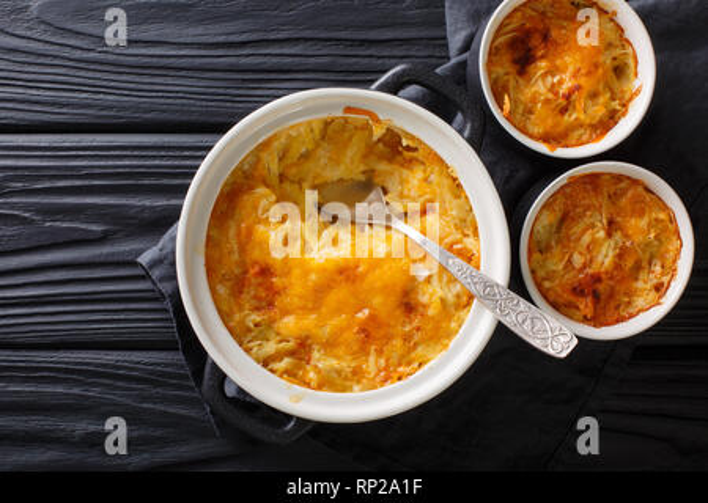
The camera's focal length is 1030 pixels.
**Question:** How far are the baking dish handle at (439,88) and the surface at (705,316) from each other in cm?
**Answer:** roughly 24.5 cm

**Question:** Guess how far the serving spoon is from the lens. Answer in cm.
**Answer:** roughly 59.7 cm

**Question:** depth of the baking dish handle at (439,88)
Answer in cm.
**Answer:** roughly 62.3 cm

